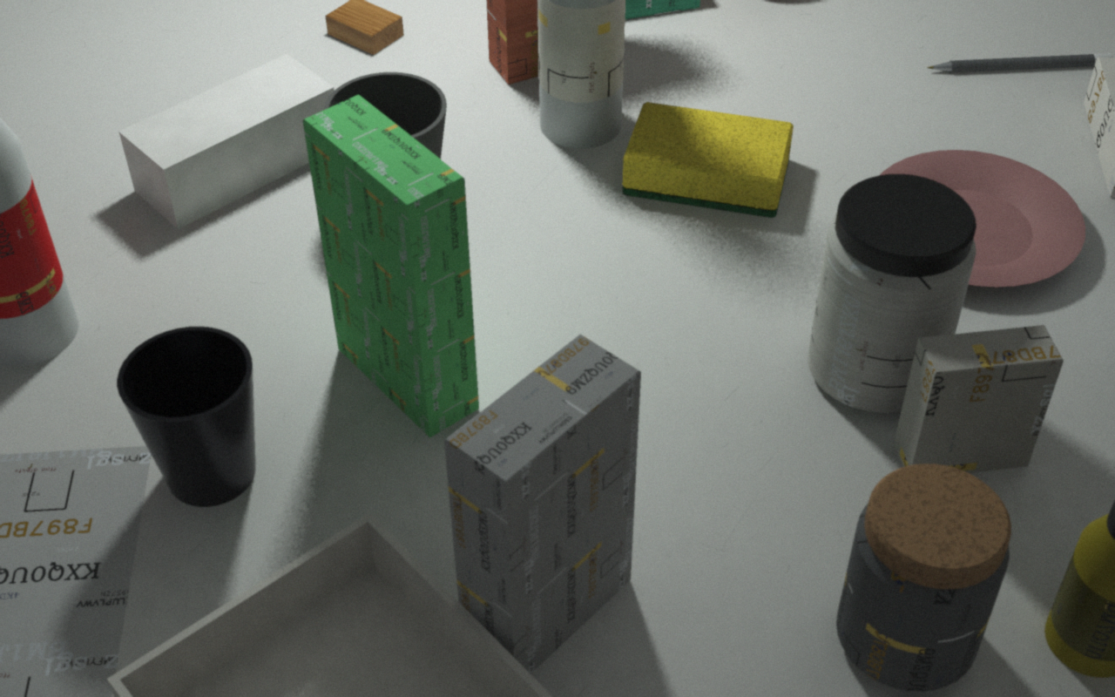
Give me the range from the camera to pixel 579,51.
a: 62.9 cm
b: 99.0 cm
Answer:
b
What is the true 3D distance from the pen near 1019,63 to pixel 469,37?
a: 28.1 cm
b: 12.3 cm
c: 42.5 cm
d: 18.5 cm
Answer:
c
how far between the jar near 923,577 and the block near 364,25
a: 66.7 cm
b: 46.0 cm
c: 31.8 cm
d: 96.7 cm
Answer:
a
What is the depth value of the jar near 923,577?
a: 42.1 cm
b: 66.3 cm
Answer:
b
Depth estimate for pixel 469,37, please.
a: 67.9 cm
b: 115.1 cm
c: 330.4 cm
d: 195.0 cm
Answer:
b
Tell me how much more distant pixel 521,214 is than pixel 63,517.
a: 10.3 cm
b: 33.3 cm
c: 18.6 cm
Answer:
c
How far is pixel 587,3 to pixel 776,531?
a: 38.1 cm
b: 18.4 cm
c: 8.8 cm
Answer:
a
what depth is the block near 364,25 at
a: 172.1 cm
b: 398.7 cm
c: 262.0 cm
d: 113.1 cm
Answer:
d
